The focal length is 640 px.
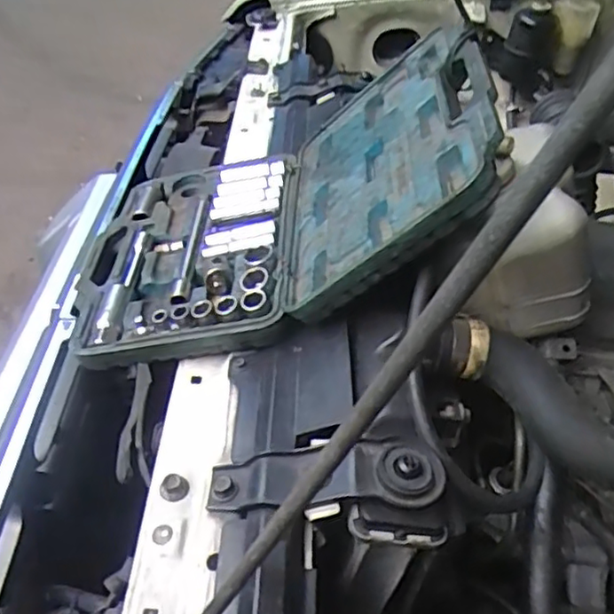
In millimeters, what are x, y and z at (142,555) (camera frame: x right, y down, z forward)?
(-100, 152, 392)

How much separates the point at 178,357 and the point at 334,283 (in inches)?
5.62

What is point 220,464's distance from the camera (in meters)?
0.423

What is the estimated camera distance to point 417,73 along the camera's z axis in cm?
54.8

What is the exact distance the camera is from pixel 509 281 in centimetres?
48.1

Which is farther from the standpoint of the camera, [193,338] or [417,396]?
[193,338]

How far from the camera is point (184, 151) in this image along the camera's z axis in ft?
2.801

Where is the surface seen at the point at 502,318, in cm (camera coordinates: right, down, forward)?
(15.4, 0.9, 50.4)

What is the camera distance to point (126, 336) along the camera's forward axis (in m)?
0.497

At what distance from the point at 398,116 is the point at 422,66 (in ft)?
0.208

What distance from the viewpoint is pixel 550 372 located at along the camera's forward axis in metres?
0.460

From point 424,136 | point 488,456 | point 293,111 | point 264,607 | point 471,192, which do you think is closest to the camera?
point 264,607

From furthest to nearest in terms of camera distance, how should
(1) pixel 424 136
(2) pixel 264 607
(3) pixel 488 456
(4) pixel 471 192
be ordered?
(3) pixel 488 456, (1) pixel 424 136, (4) pixel 471 192, (2) pixel 264 607

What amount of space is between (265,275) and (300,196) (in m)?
0.115

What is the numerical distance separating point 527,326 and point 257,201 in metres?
0.257

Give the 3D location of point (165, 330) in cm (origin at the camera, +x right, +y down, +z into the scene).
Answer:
(-10.7, 1.8, 48.6)

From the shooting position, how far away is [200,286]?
512mm

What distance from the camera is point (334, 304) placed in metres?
0.453

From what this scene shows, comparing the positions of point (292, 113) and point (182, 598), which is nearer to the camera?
point (182, 598)

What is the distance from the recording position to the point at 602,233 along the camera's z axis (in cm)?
62.3

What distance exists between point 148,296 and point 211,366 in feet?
0.278

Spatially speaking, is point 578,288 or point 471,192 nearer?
point 471,192

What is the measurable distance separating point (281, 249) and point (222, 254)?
5.1 centimetres
